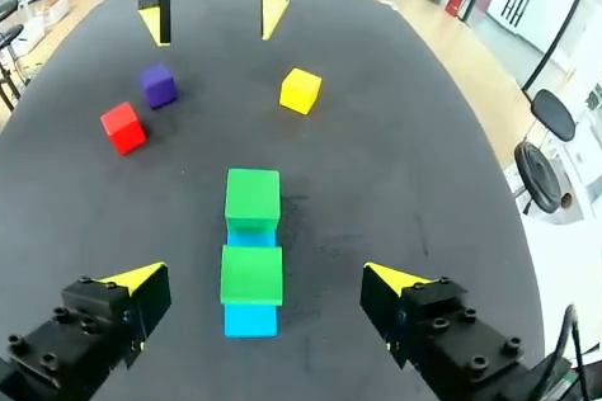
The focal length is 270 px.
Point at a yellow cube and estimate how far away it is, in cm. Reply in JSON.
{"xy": [301, 86], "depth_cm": 24.7}
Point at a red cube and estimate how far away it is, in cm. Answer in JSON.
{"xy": [121, 124], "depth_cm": 20.1}
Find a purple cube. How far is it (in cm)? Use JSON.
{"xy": [158, 84], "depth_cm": 23.4}
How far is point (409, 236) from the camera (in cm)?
20.7
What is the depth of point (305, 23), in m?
0.380
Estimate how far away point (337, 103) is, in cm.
28.2
